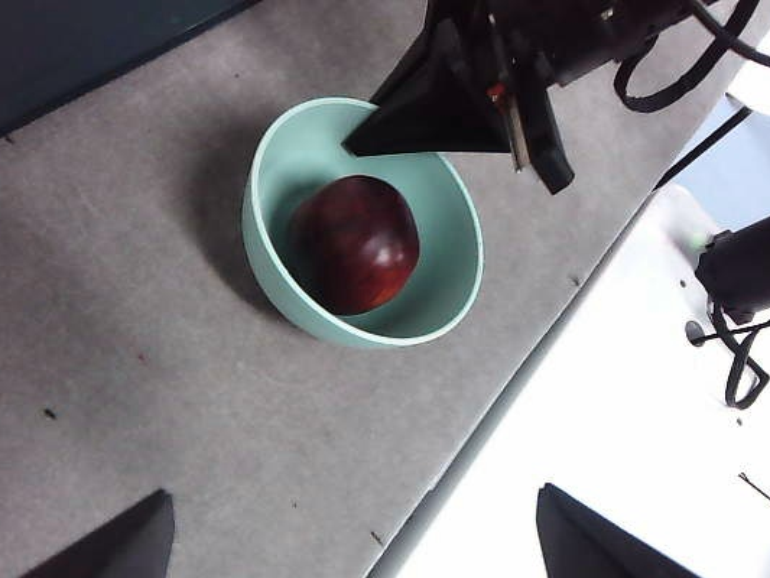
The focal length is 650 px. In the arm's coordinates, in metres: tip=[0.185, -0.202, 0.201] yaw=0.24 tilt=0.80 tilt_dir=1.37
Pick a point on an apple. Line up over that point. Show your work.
Apple: at (354, 242)
Where the gripper would land: (187, 553)
Error right in the picture ≈ 0.049 m
Error up in the picture ≈ 0.128 m
Picture right, in the arm's axes = (cos(yaw), sin(yaw)) = (cos(0.24), sin(0.24)) = (0.971, 0.238)
Picture up, in the arm's axes = (-sin(yaw), cos(yaw)) = (-0.238, 0.971)
Move = error right × picture right + error up × picture up = 0.049 × (0.971, 0.238) + 0.128 × (-0.238, 0.971) = (0.017, 0.136) m
Goal = tip + move = (0.185, -0.202) + (0.017, 0.136) = (0.202, -0.066) m
Length of the move = √(0.017² + 0.136²) = 0.137 m
Lined up to begin with (within 0.02 m)? 0.137 ≥ 0.02, so no
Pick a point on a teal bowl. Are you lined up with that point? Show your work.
Teal bowl: at (299, 158)
Where the gripper would land: (187, 553)
Error right in the picture ≈ 0.032 m
Error up in the picture ≈ 0.186 m
Picture right, in the arm's axes = (cos(yaw), sin(yaw)) = (cos(0.24), sin(0.24)) = (0.971, 0.238)
Picture up, in the arm's axes = (-sin(yaw), cos(yaw)) = (-0.238, 0.971)
Move = error right × picture right + error up × picture up = 0.032 × (0.971, 0.238) + 0.186 × (-0.238, 0.971) = (-0.013, 0.188) m
Goal = tip + move = (0.185, -0.202) + (-0.013, 0.188) = (0.172, -0.014) m
Length of the move = √((-0.013)² + 0.188²) = 0.188 m
Lined up (within 0.02 m)? 0.188 ≥ 0.02, so no
